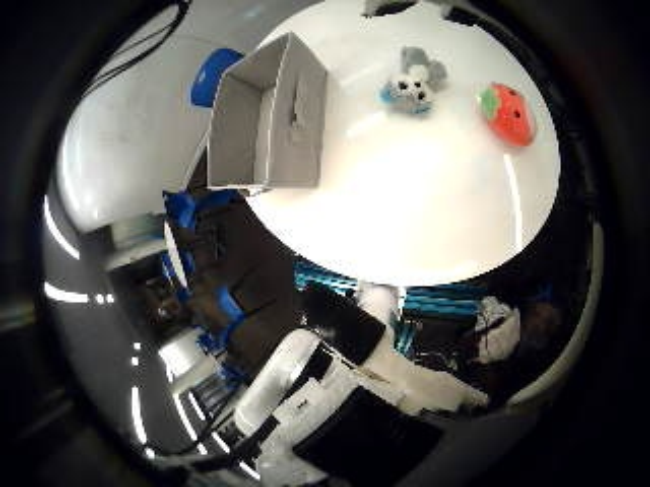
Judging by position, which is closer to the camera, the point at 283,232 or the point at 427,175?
the point at 427,175

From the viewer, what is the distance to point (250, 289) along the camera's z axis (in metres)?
2.218

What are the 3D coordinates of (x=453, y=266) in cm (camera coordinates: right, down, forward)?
(27.5, 5.6, 25.3)

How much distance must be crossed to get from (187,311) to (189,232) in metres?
4.874

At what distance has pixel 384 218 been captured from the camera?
305 millimetres

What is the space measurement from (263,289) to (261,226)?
2.996ft

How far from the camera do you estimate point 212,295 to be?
323.7 centimetres

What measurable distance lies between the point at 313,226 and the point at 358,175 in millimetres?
166

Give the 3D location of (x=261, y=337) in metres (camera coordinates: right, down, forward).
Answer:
(-1.153, 1.879, 2.525)

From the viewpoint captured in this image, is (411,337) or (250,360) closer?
(411,337)

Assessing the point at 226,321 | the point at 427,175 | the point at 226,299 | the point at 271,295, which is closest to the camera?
the point at 427,175

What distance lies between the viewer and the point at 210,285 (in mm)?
3154

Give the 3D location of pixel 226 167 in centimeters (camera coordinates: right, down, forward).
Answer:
(-25.0, -19.2, 34.2)

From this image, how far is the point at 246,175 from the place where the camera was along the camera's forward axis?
405mm

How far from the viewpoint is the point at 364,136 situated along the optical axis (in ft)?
0.914

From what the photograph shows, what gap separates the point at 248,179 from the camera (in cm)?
41.4

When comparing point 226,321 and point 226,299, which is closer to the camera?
point 226,299

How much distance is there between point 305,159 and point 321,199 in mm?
107

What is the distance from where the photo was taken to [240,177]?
1.275 ft

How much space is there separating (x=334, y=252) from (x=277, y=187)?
0.694 feet

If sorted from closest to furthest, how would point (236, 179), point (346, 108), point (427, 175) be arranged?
point (427, 175)
point (346, 108)
point (236, 179)

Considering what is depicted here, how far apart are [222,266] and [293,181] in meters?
2.956

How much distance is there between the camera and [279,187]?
0.821 ft
